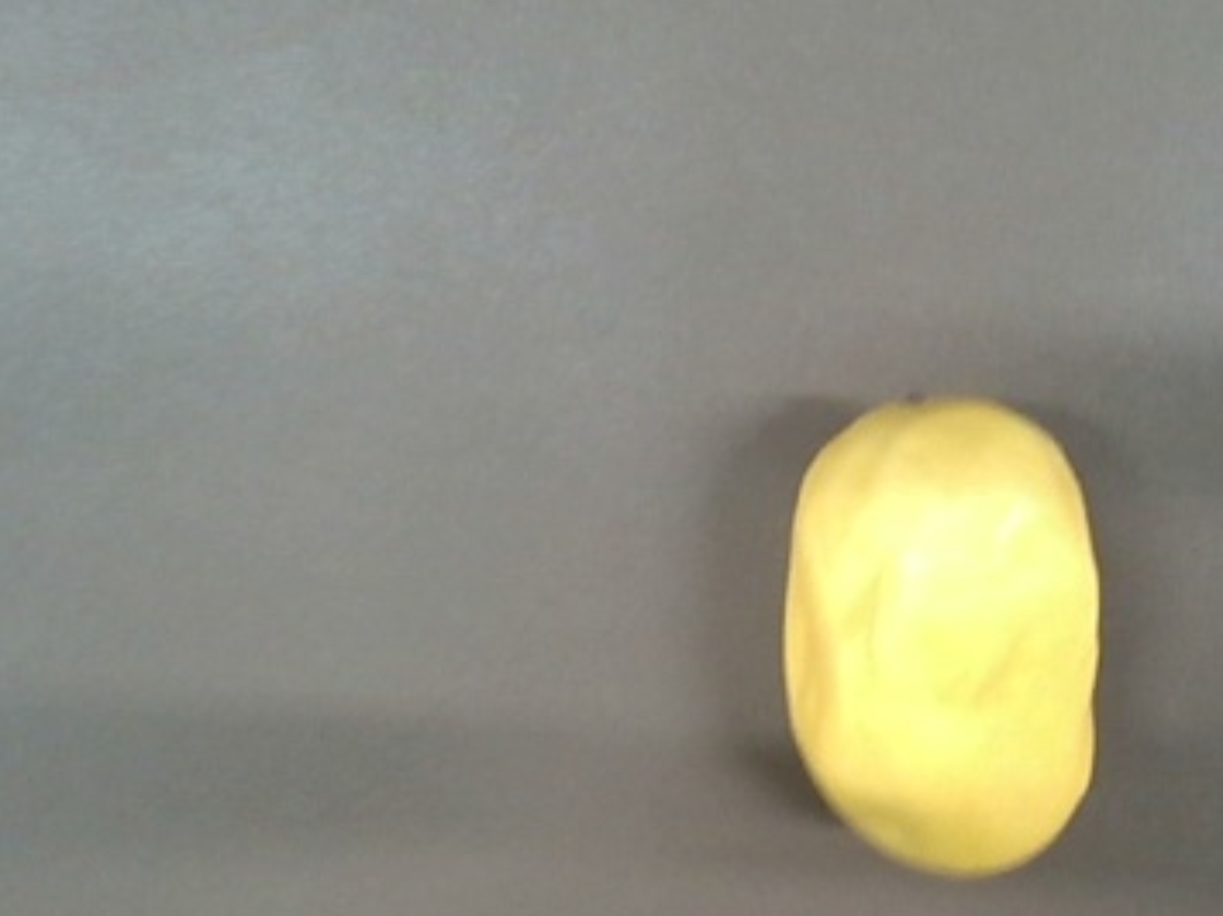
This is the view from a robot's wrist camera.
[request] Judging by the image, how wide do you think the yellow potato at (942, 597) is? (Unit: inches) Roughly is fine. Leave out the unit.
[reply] 2
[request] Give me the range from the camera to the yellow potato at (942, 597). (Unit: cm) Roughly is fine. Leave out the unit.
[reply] 22
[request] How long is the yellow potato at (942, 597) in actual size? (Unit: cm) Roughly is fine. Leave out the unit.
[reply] 8
